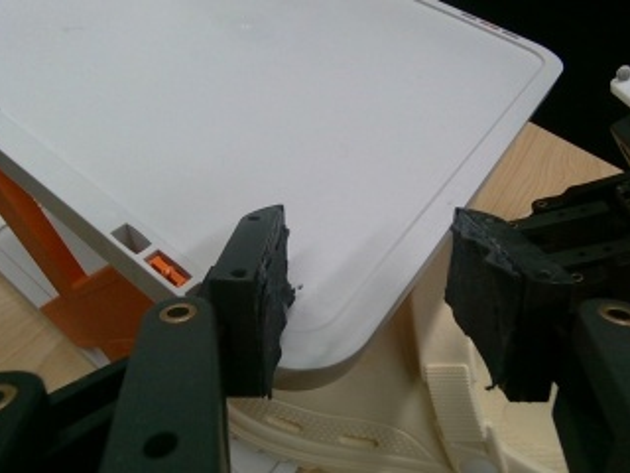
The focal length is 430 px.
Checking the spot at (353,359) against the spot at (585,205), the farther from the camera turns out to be the spot at (585,205).
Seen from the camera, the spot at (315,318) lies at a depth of 10.2 centimetres.
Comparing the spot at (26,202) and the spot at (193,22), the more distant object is the spot at (193,22).
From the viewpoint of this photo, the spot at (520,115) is 18.4 centimetres away.
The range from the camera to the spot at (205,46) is 18.1 centimetres.
